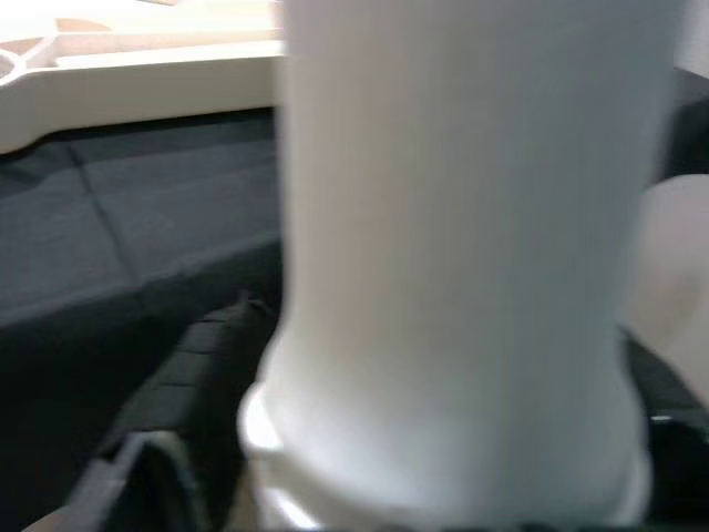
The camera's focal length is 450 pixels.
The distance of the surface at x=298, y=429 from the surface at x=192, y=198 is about 18 cm.
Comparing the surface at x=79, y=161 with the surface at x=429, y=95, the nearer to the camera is the surface at x=429, y=95.
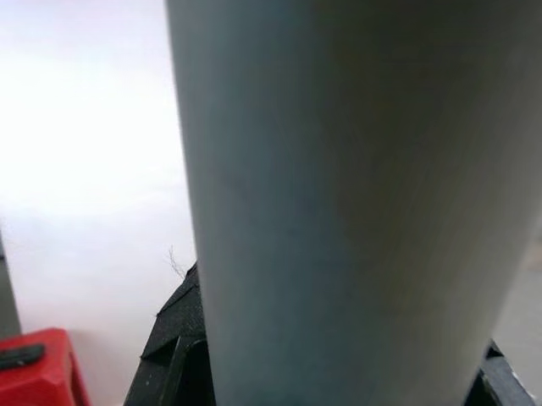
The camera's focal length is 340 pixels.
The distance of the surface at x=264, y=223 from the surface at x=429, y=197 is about 2 cm.
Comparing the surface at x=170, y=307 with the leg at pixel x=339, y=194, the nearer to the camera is the leg at pixel x=339, y=194.
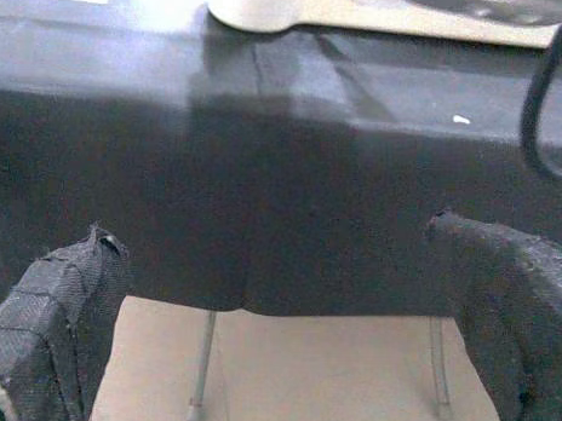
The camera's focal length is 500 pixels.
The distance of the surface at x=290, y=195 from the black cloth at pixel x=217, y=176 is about 4 cm.
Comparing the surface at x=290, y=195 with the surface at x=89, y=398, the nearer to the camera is the surface at x=89, y=398.
